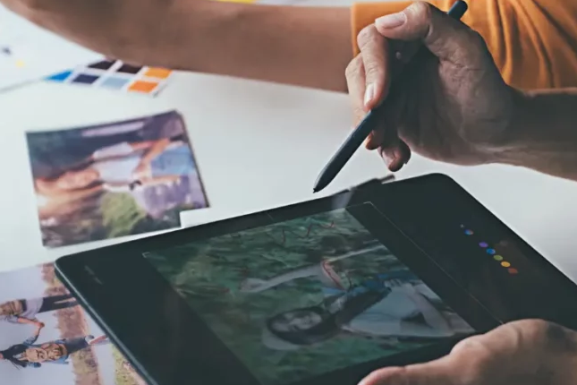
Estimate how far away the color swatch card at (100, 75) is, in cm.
107.1
